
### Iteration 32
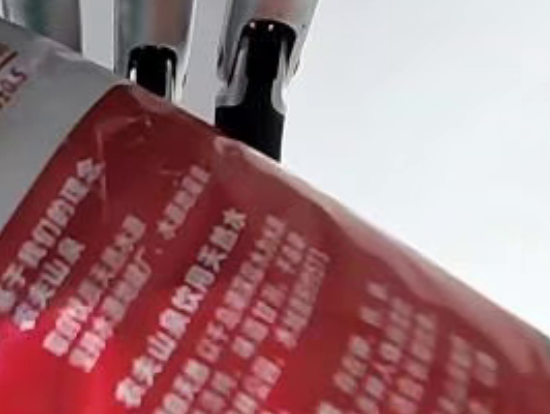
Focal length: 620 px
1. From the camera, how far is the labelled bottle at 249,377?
About 7cm.
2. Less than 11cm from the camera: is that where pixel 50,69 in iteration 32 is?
Yes.

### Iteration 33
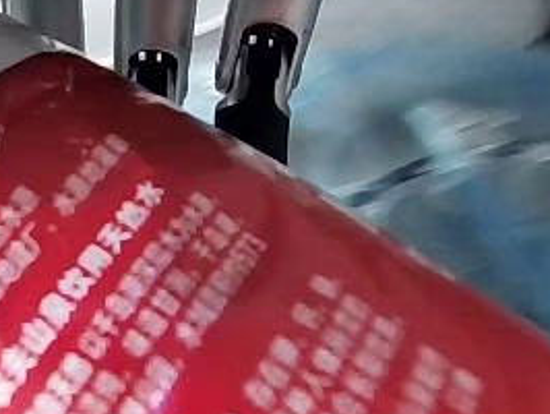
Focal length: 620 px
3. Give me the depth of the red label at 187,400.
It's about 7cm away.
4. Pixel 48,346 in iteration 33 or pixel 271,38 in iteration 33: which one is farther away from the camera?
It would be pixel 271,38 in iteration 33.
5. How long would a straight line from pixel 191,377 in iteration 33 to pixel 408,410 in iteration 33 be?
I'd say 2cm.
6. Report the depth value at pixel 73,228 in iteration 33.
Close to 7cm.
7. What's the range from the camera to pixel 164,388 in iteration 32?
The depth is 7cm.
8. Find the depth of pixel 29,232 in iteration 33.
7cm.
